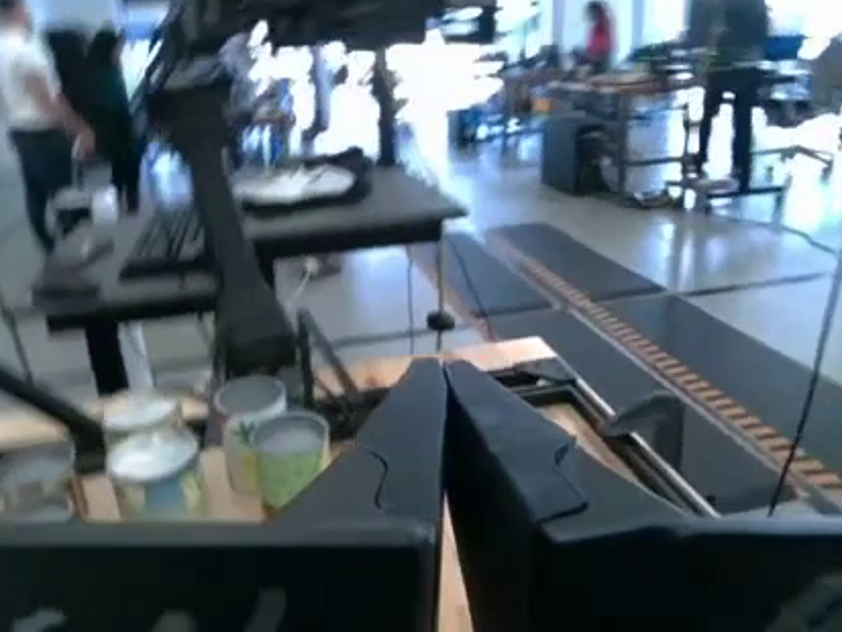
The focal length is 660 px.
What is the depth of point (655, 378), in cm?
245.6
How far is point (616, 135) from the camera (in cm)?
478.6
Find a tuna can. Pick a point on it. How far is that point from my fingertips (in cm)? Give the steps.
Where the fingertips would meet: at (447, 383), depth: about 10.9 cm
Tuna can: at (155, 478), depth: about 48.1 cm
Forward = object depth - fingertip depth = 48.1 - 10.9 = 37.2 cm
Right of the fingertips: about -17.6 cm
Down from the fingertips: about 13.3 cm
Straight-line distance = sqrt(forward^2 + right^2 + down^2) = sqrt(37.2^2 + (-17.6)^2 + 13.3^2) = 43.2 cm
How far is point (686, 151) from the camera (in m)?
4.58
